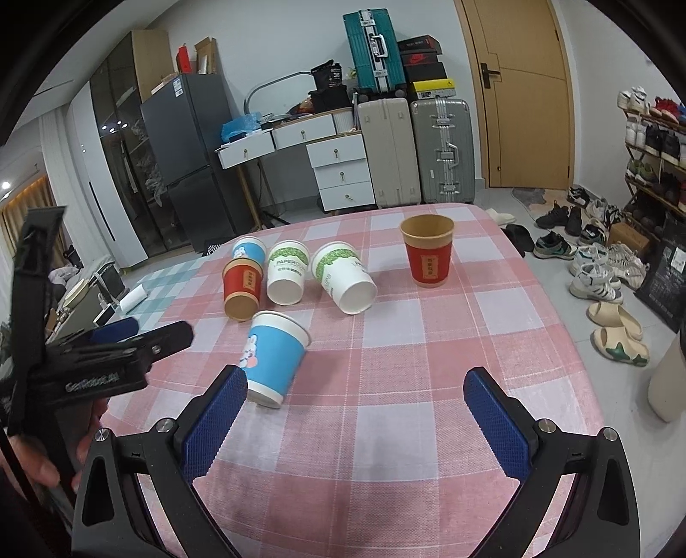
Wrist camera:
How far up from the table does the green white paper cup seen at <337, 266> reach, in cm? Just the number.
6.8
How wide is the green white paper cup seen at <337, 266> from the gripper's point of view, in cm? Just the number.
5.8
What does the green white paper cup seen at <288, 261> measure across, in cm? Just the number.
5.7
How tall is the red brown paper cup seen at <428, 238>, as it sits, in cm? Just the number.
8.4
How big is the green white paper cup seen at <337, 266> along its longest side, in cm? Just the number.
10.5
